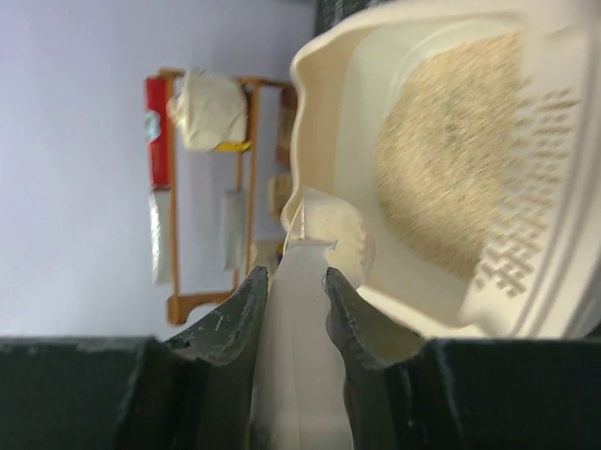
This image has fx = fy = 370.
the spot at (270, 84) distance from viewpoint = 0.65 m
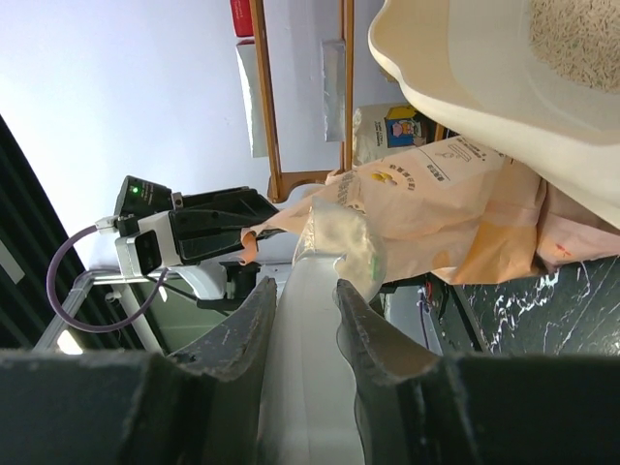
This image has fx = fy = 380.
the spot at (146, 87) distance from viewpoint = 0.82 m
